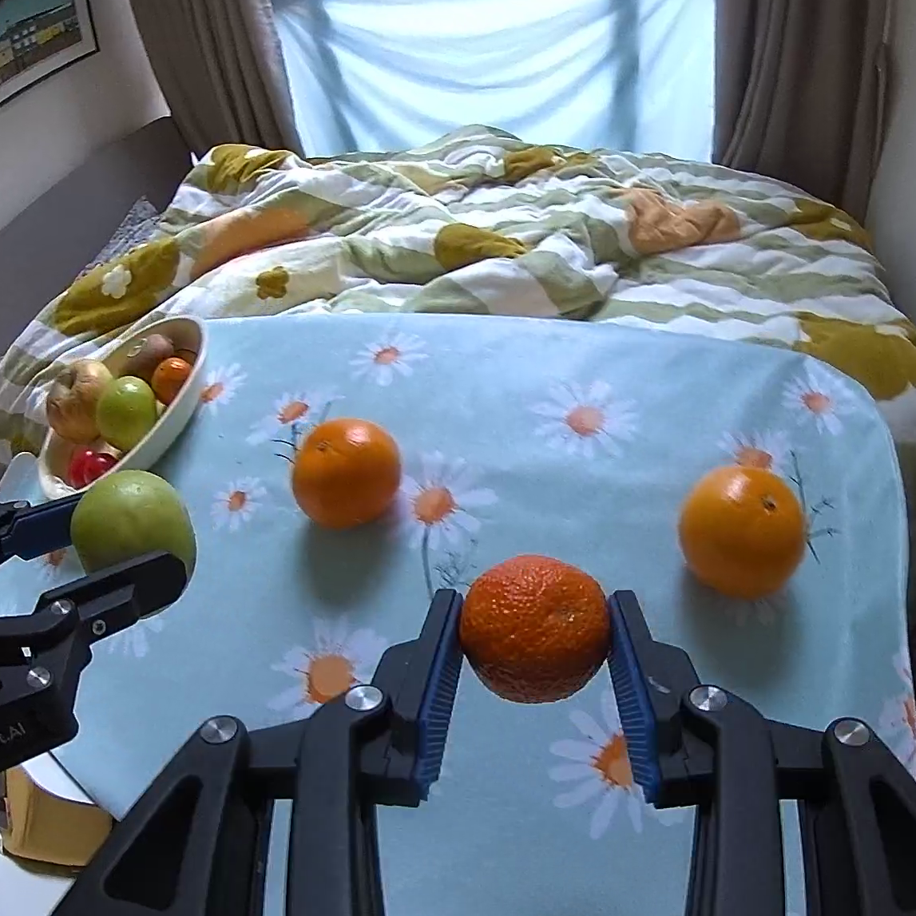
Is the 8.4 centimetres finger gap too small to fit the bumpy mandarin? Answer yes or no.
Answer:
No.
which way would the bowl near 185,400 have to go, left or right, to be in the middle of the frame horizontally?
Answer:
Right.
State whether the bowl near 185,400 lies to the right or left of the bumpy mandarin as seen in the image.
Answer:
Left.
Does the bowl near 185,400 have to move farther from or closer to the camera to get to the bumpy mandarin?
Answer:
Closer.
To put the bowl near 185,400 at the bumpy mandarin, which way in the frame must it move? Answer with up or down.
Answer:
Down.
